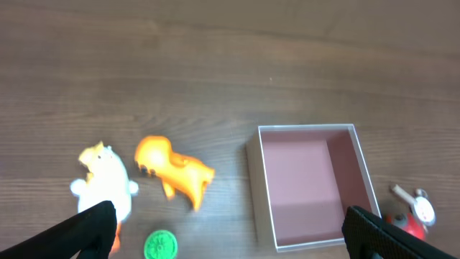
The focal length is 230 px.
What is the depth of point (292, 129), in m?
0.433
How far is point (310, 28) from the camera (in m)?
0.597
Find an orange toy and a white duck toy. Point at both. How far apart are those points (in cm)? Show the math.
Orange toy: pixel (185, 175), depth ~ 38.0 cm
White duck toy: pixel (108, 185), depth ~ 35.2 cm
Gap in the image plane ~ 11.3 cm
Depth gap = 38.0 - 35.2 = 2.8 cm
Straight-line distance = sqrt(gap in the image plane**2 + depth gap**2) = sqrt(11.3**2 + 2.8**2) = 11.6 cm
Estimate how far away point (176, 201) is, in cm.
41.9
